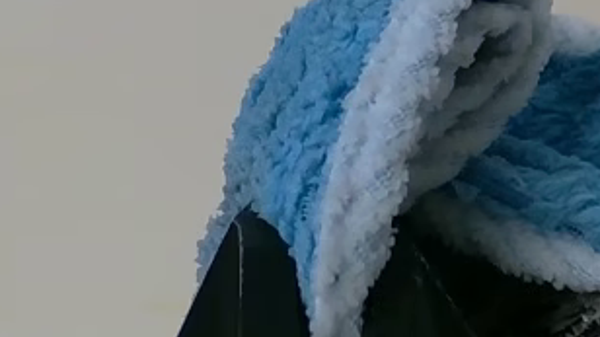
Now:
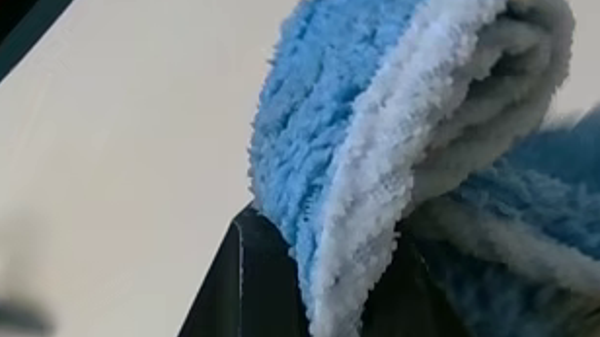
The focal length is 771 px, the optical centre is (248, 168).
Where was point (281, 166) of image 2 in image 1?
moved
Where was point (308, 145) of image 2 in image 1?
moved
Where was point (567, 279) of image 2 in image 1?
moved
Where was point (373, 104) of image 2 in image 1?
moved
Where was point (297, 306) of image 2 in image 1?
on the gripper
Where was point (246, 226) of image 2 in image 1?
on the gripper
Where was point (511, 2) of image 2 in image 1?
on the gripper
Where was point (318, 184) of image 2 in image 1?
moved
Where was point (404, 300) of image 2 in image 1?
on the gripper
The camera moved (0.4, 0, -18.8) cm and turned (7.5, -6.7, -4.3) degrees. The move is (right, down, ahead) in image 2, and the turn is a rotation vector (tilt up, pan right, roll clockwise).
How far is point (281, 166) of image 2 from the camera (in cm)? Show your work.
Same point in image 1: it moved, so can't triangulate
Depth by eye ≈ 11.1 cm
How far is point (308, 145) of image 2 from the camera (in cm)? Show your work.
Same point in image 1: it moved, so can't triangulate
Depth by eye ≈ 10.7 cm
